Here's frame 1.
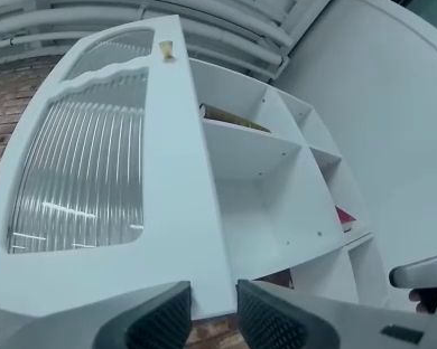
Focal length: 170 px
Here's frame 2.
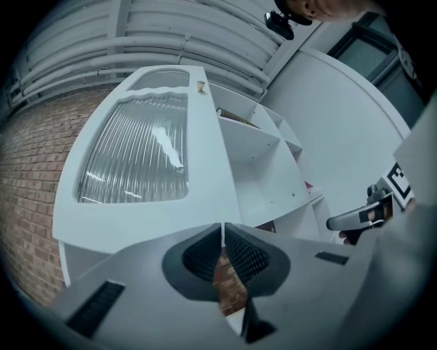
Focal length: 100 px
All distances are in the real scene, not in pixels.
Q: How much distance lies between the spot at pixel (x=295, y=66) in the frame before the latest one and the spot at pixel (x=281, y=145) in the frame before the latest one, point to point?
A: 120 cm.
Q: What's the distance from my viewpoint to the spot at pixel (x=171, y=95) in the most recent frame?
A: 20 cm.
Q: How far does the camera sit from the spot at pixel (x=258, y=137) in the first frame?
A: 45 cm.
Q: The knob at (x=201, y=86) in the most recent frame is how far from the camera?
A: 20 cm.
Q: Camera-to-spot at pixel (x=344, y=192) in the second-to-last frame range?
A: 61 cm.
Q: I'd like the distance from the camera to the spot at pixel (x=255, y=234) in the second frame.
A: 8 cm.
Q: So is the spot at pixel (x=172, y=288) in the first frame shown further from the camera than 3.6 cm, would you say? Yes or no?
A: Yes.
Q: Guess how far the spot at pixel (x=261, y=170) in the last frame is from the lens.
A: 57 cm.
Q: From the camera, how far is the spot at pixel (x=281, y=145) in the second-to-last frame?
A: 50 cm.
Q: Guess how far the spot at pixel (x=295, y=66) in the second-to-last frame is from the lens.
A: 126 cm.
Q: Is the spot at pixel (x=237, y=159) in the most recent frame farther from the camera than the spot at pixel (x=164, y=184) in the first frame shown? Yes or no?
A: Yes.
